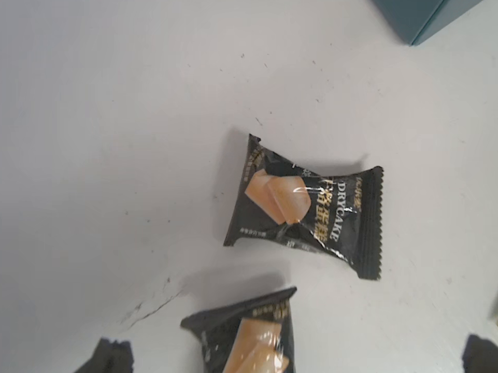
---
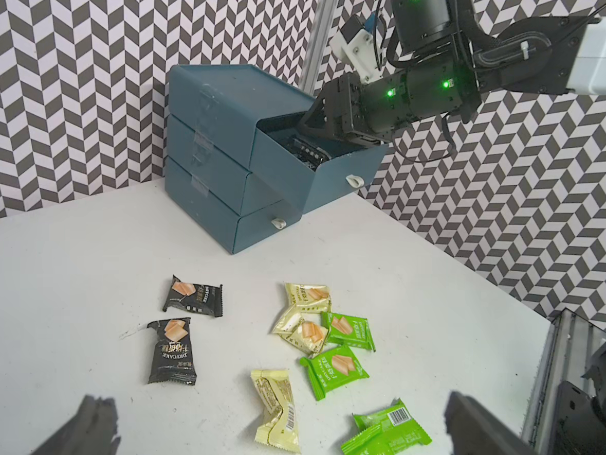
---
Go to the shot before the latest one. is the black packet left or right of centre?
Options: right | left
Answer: right
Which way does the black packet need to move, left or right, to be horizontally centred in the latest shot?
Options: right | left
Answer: right
